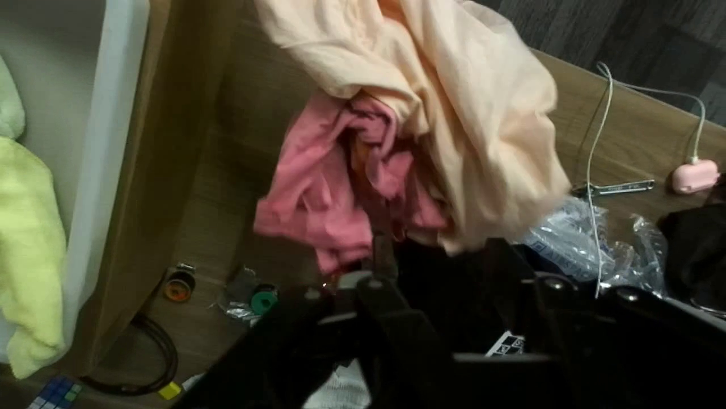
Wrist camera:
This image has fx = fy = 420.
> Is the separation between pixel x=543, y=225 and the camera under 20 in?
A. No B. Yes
A
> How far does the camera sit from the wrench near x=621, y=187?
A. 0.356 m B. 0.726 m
B
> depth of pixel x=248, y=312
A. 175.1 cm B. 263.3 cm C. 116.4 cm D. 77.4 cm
D
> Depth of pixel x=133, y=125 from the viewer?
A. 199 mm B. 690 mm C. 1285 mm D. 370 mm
D
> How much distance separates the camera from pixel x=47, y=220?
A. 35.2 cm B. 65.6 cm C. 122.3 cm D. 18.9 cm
A
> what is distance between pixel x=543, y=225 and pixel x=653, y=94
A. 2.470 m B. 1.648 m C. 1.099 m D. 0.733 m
C
